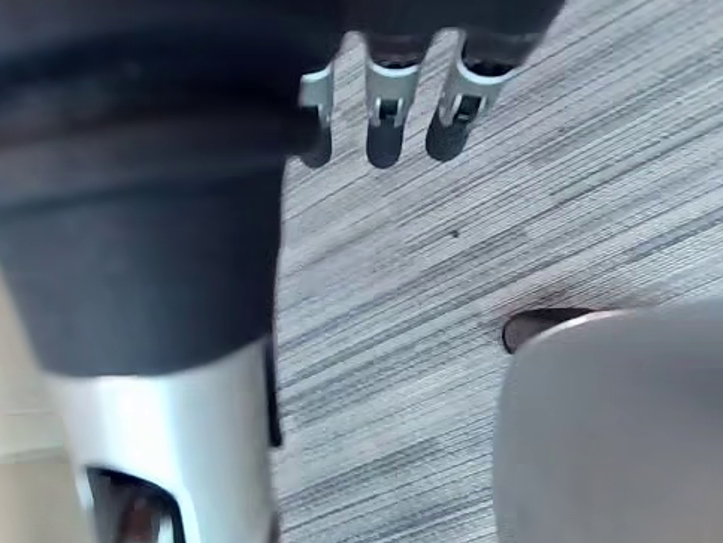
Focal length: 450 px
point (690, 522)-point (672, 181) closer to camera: point (690, 522)
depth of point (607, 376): 7.3 in
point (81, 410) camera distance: 1.9 in
